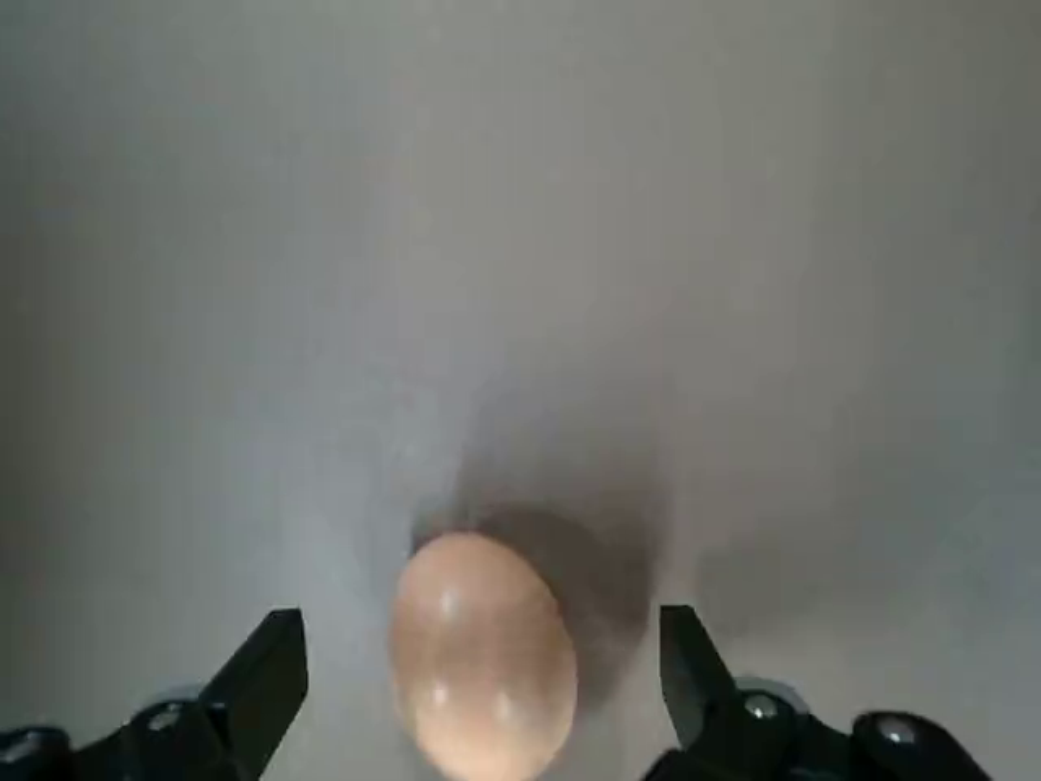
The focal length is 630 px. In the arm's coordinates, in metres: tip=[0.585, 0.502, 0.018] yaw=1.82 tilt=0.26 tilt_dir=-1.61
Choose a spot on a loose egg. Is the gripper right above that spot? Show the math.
Loose egg: at (485, 654)
Spot straight below the gripper: (488, 613)
Offset right in the picture: about 0.006 m
Offset up in the picture: about -0.001 m
Picture right, in the arm's axes = (cos(yaw), sin(yaw)) = (cos(1.82), sin(1.82)) = (-0.247, 0.969)
Picture up, in the arm's axes = (-sin(yaw), cos(yaw)) = (-0.969, -0.247)
Move = offset right * picture right + offset up * picture up = 0.006 * (-0.247, 0.969) + (-0.001) * (-0.969, -0.247) = (-0.001, 0.006) m
New position = tip + move = (0.585, 0.502) + (-0.001, 0.006) = (0.584, 0.508) m
Distance to move = sqrt((-0.001)^2 + 0.006^2) = 0.006 m
Lined up (within 0.02 m)? 0.006 < 0.02, so yes
